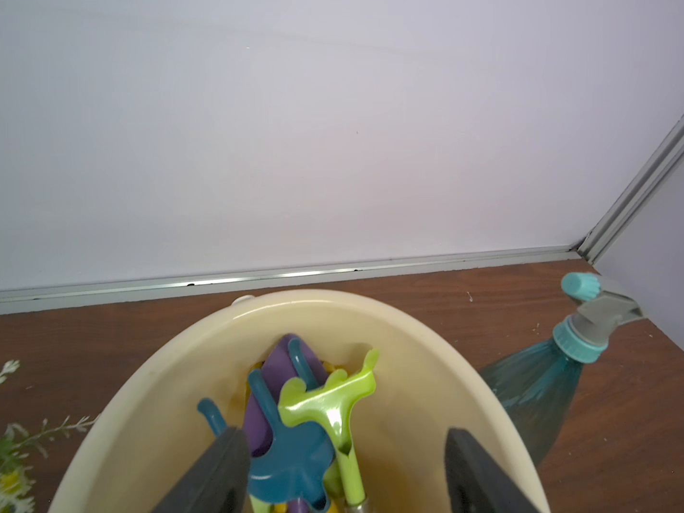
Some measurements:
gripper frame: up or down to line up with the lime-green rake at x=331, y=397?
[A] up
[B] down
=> [B]
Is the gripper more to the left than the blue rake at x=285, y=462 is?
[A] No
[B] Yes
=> [A]
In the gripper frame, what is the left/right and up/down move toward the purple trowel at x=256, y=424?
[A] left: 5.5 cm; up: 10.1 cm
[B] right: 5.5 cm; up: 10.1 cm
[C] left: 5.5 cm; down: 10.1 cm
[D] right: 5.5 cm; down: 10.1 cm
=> [C]
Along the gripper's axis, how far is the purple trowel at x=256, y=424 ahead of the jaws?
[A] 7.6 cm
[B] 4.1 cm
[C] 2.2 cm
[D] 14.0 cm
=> [A]
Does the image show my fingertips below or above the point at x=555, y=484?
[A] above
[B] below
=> [A]
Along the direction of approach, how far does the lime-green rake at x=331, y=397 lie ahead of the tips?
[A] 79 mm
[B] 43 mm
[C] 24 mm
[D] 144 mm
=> [A]
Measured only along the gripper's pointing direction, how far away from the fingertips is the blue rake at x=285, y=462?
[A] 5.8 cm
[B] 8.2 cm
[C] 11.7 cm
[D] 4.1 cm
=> [A]
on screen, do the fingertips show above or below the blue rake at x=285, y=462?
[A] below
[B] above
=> [B]
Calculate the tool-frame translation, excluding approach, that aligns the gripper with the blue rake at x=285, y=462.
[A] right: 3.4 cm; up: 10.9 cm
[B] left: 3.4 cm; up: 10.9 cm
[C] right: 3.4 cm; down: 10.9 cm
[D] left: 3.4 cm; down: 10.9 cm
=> [D]
